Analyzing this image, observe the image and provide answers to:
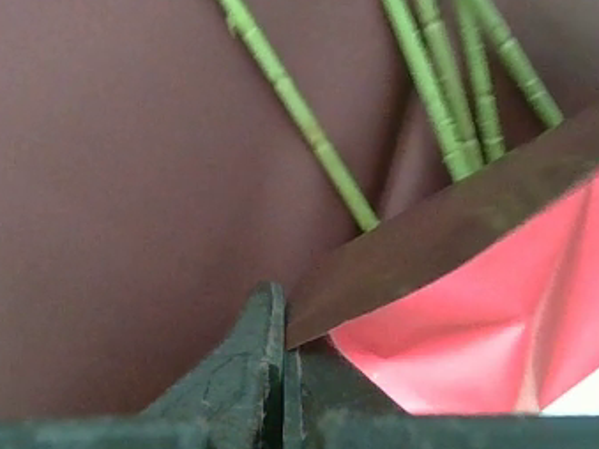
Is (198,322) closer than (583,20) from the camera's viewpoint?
Yes

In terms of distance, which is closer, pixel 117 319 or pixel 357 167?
pixel 117 319

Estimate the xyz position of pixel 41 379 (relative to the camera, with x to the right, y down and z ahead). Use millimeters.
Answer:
(-67, 40, 179)

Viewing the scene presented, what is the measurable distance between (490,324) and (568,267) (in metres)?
0.035

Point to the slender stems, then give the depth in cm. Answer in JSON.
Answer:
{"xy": [234, 2], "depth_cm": 20.1}

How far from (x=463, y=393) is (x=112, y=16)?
0.140 meters

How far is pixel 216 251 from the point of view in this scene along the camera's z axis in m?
0.197

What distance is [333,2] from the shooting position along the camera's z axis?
21.3 cm

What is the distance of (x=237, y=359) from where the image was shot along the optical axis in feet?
0.333

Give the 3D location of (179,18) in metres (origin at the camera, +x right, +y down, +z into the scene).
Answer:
(-0.034, -0.059, 0.196)

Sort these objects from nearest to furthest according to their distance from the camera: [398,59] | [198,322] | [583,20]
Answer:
[198,322] → [398,59] → [583,20]

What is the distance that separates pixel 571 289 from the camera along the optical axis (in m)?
0.204

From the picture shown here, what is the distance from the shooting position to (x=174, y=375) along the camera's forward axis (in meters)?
0.191

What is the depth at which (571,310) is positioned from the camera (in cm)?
20.5

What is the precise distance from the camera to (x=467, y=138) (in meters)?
0.226

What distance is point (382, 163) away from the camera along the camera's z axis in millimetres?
217

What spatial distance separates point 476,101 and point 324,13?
0.059 metres

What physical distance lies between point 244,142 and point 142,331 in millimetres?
61
